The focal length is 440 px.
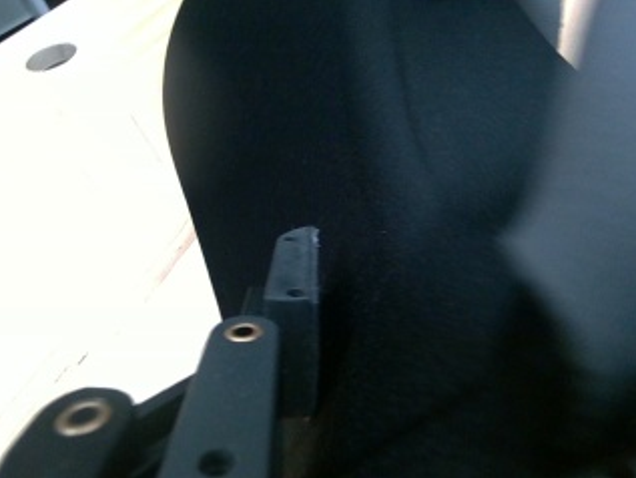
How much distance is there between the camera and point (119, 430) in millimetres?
53

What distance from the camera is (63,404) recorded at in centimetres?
5.6

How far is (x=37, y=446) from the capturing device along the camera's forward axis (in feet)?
0.162

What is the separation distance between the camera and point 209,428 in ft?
0.168

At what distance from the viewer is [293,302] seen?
80 mm

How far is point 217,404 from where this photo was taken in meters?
0.055

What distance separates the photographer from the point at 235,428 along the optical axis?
0.051 meters

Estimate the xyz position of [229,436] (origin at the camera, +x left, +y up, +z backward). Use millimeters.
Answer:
(10, -23, -50)

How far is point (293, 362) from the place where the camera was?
0.260ft

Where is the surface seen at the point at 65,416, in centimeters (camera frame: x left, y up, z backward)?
(3.2, -2.2, -5.4)

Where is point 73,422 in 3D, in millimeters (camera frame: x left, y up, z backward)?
(31, -23, -54)

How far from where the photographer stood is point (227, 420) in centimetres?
5.2
